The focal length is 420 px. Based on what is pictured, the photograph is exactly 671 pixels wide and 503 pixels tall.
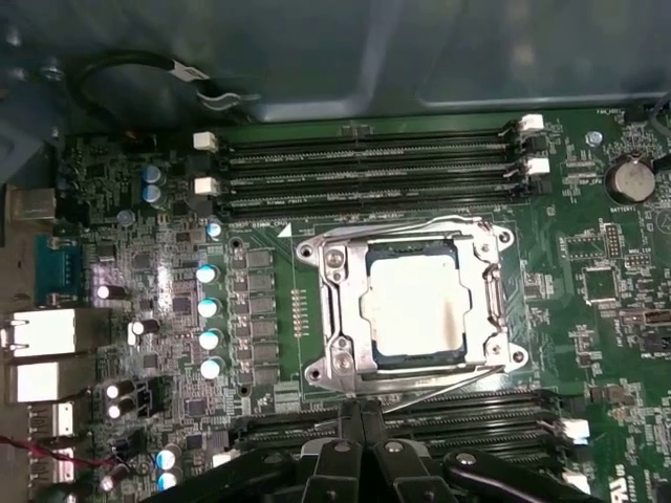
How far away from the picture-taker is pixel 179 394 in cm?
18.6

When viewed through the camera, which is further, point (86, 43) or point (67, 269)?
point (67, 269)

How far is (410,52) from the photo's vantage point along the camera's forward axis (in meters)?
0.156

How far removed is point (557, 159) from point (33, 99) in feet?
0.736

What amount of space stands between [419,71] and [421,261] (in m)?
0.081

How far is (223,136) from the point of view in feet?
0.653

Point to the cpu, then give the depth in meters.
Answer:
(415, 306), 0.187 meters

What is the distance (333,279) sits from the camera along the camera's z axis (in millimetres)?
191

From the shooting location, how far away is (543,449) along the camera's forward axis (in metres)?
0.184

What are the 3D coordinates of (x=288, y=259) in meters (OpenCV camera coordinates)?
(-0.021, 0.001, 0.194)

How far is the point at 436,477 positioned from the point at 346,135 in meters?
0.152

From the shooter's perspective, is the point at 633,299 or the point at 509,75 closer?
the point at 509,75

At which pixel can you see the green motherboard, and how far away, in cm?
[137,209], 19.4 cm

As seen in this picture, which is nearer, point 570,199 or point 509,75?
point 509,75

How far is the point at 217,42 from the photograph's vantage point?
0.472 feet

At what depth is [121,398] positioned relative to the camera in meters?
0.175

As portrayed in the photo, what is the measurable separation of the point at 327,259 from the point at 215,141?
0.236 ft

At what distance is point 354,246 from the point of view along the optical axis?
19.1 cm

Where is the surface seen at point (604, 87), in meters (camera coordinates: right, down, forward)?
(0.128, -0.080, 0.194)
